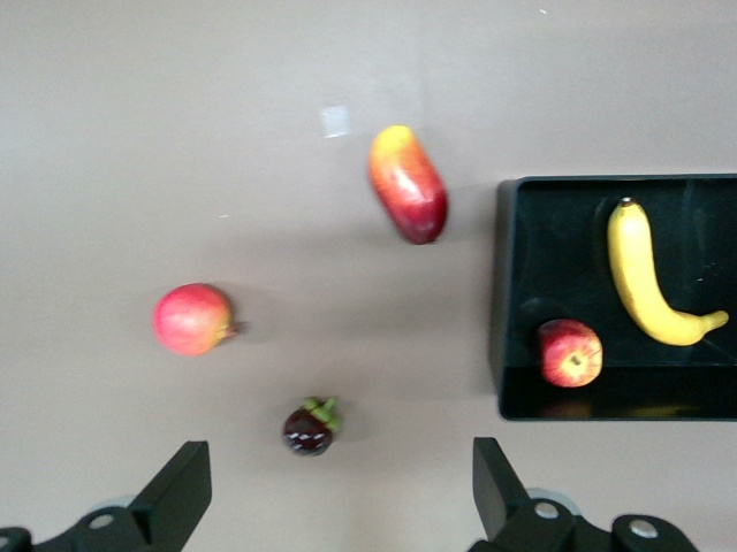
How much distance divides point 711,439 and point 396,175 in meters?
0.53

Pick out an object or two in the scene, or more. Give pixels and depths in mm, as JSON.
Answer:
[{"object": "pinkish-red round fruit", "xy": [192, 319], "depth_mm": 472}, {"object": "box", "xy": [501, 299], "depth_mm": 454}, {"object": "small dark purple fruit", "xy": [311, 427], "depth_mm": 522}]

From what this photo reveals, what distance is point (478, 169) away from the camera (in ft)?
1.57

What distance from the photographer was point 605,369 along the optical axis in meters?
0.54

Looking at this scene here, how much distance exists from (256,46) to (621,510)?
72.8 cm

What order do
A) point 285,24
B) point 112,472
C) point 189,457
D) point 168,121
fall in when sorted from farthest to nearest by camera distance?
point 112,472 > point 168,121 > point 285,24 > point 189,457

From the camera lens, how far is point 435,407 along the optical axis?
563 millimetres

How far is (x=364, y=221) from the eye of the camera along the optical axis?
49.7cm

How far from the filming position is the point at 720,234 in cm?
48.6

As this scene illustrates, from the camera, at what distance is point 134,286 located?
0.53m

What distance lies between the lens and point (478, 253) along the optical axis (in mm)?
505

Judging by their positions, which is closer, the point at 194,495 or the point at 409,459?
the point at 194,495

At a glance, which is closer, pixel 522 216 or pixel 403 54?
pixel 403 54

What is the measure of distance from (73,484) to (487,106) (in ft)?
2.40

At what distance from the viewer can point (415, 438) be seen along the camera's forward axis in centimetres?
57.7

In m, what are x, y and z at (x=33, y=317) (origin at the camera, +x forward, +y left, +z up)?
(0.549, 0.420, -0.046)

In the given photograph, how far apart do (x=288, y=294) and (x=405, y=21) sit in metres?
0.32

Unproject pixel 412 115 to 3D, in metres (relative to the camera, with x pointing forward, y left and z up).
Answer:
(0.463, -0.042, 0.172)
